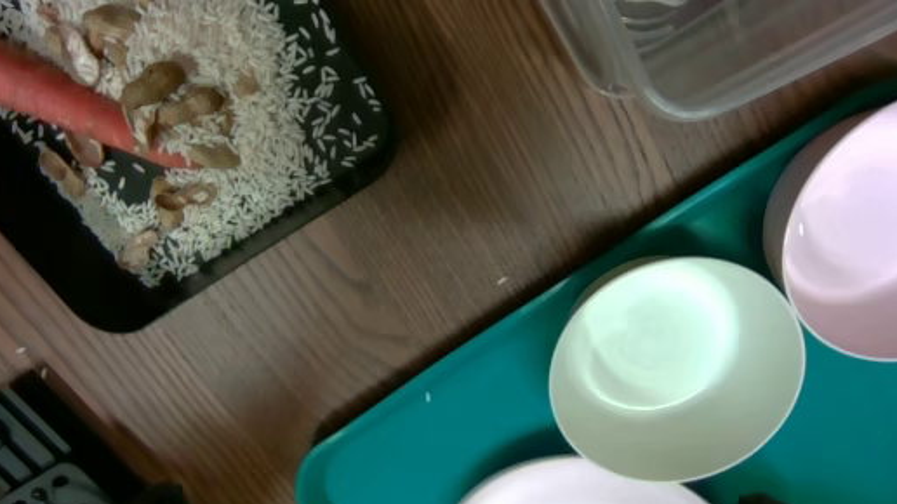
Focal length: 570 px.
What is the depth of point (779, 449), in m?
0.335
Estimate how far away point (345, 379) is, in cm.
32.8
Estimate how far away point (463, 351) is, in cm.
30.6
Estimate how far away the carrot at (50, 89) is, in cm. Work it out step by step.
Real size ≈ 2.5 cm
Opposite edges: (39, 119), (58, 69)
Size in pixels = √((58 - 39)² + (119 - 69)²) = 53 px
Distance = focal length × real size / size in pixels = 570 × 2.5 / 53 = 26.9 cm
